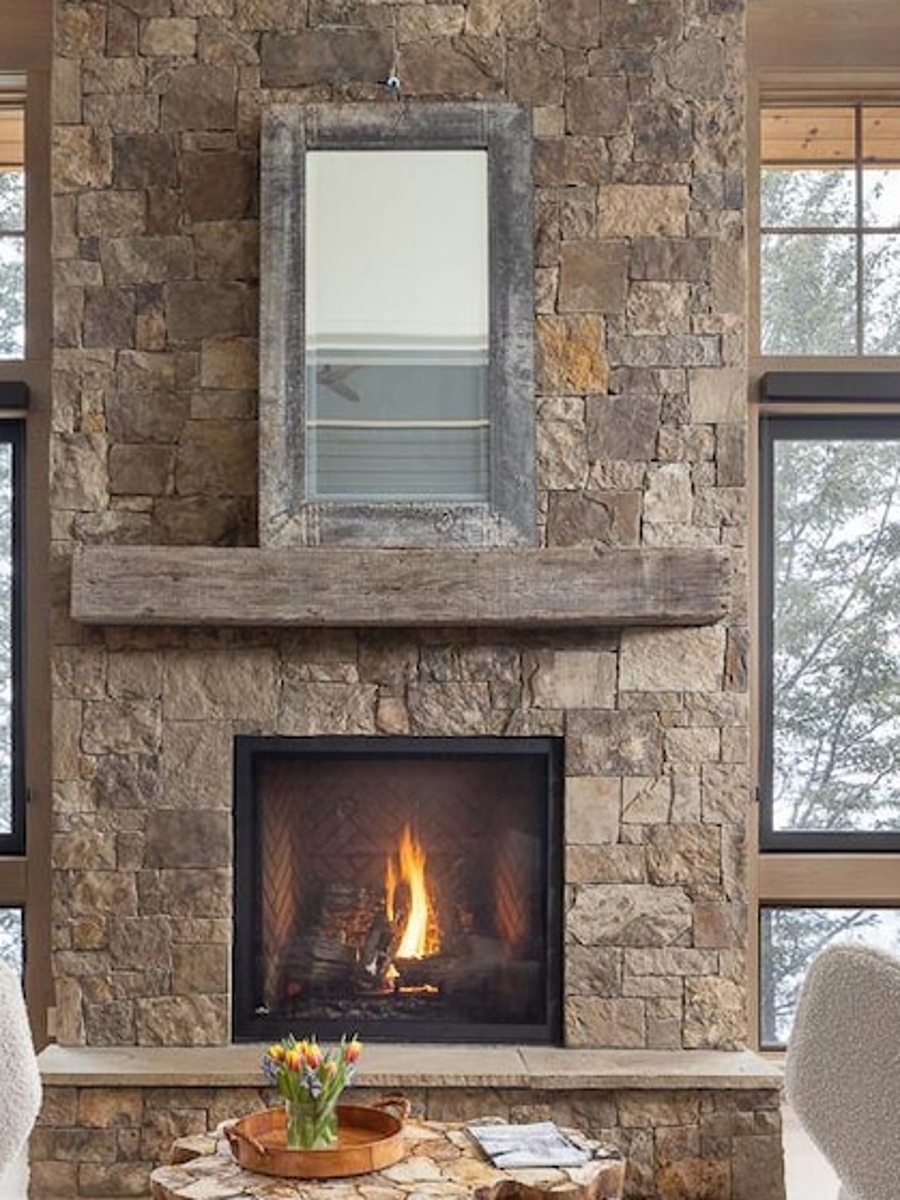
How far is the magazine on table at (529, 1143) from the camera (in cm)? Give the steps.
Edges: (478, 1151), (588, 1149)
Real span ≈ 22.2 cm
Apparent span = √((588 − 478)² + (1151 − 1149)²) = 110 px
Focal length ≈ 1420 px
Depth = focal length × real span / apparent span = 1420 × 22.2 / 110 = 286.6 cm
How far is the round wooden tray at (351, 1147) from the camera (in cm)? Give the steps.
Edges: (229, 1147), (406, 1139)
Real span ≈ 34.5 cm
Apparent span = √((406 − 229)² + (1147 − 1139)²) = 177 px
Depth = focal length × real span / apparent span = 1420 × 34.5 / 177 = 276.8 cm
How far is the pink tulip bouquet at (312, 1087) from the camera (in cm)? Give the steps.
Edges: (310, 1039), (310, 1151)
Real span ≈ 21.5 cm
Apparent span = 1151 − 1039 = 112 px
Depth = focal length × real span / apparent span = 1420 × 21.5 / 112 = 272.6 cm
